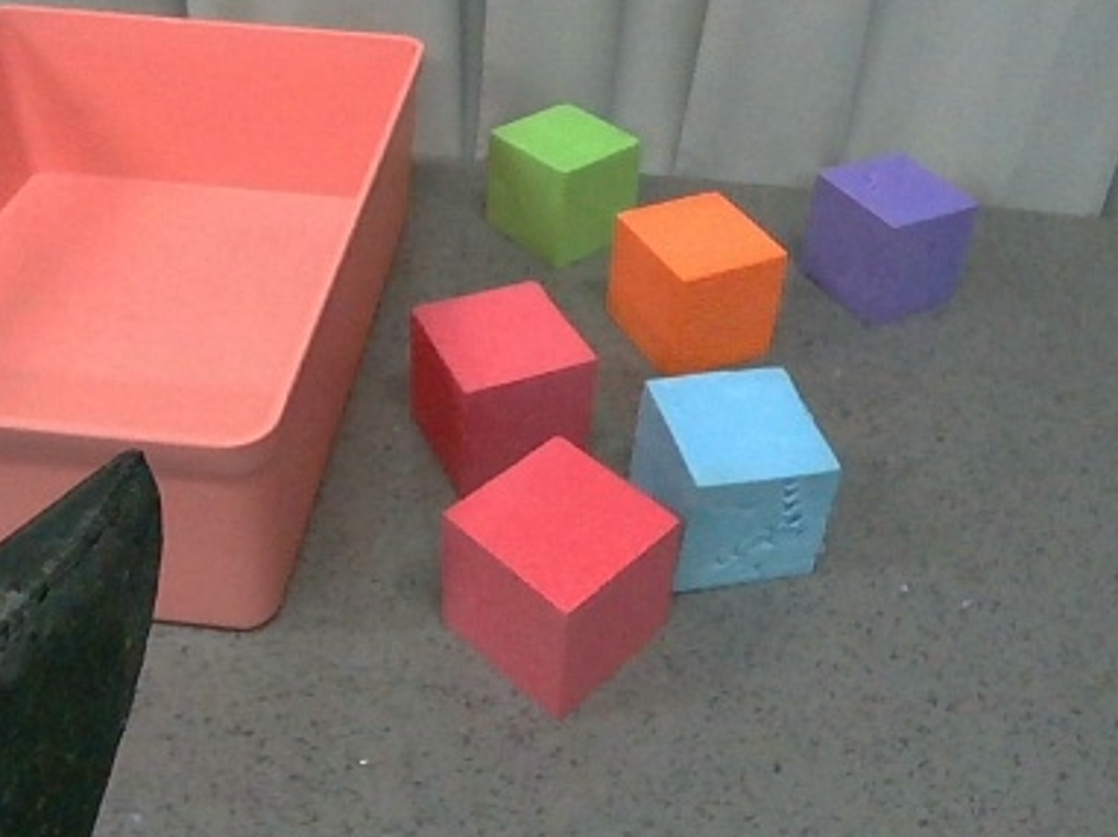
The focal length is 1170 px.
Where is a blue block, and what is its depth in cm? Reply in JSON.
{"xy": [730, 449], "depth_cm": 43.4}
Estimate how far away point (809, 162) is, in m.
0.72
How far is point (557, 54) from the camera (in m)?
0.69
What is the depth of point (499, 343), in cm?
48.0
